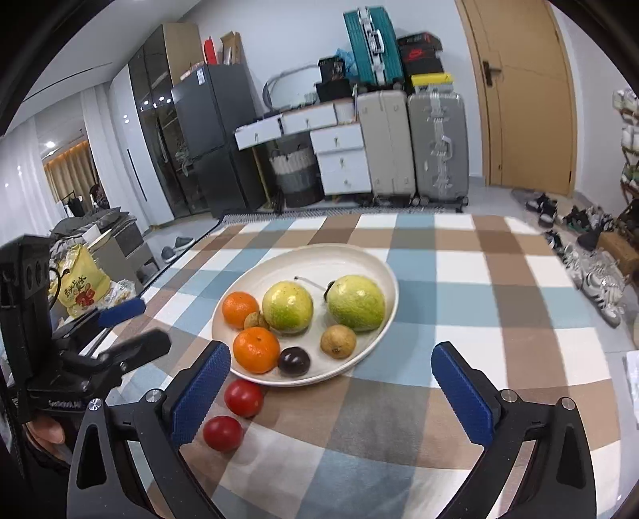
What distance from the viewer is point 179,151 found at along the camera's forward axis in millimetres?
1930

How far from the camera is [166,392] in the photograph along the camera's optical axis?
67mm

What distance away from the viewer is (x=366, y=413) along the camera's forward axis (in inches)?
6.40

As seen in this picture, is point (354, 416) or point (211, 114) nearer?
point (354, 416)

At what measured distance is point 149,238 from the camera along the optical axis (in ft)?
8.49

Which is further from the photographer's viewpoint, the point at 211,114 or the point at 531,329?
the point at 211,114

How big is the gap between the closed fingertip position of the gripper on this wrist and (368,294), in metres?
0.08

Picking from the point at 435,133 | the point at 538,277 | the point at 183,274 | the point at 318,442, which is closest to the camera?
the point at 318,442

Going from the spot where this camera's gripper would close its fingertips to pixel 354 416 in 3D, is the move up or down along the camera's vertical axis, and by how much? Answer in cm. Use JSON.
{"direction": "down", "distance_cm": 6.8}

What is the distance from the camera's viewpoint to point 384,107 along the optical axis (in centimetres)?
118.0

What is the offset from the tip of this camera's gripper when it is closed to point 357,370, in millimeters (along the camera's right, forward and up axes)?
(21, 66, -42)

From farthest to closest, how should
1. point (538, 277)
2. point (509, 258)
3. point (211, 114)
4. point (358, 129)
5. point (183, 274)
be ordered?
1. point (211, 114)
2. point (358, 129)
3. point (183, 274)
4. point (509, 258)
5. point (538, 277)

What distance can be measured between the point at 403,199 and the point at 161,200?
281.1 cm

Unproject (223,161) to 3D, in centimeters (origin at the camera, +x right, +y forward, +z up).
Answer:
(-91.6, 176.5, 97.6)

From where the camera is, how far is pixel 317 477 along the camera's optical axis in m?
0.13

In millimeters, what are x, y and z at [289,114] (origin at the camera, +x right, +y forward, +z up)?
(-283, 1382, 1102)

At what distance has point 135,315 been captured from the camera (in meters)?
0.19

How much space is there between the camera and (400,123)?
1216 millimetres

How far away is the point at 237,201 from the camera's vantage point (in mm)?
2001

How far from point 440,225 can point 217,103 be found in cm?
201.9

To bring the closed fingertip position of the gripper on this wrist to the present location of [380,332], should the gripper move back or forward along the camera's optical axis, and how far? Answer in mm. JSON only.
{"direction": "forward", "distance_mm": 77}

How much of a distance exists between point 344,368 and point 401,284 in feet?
0.44

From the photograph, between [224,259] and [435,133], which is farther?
[435,133]

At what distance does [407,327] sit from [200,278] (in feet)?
1.12

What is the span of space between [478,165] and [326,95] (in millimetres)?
1281

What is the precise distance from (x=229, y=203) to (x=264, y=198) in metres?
0.34

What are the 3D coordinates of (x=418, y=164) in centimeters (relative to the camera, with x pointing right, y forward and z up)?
(54.0, 134.0, 69.5)
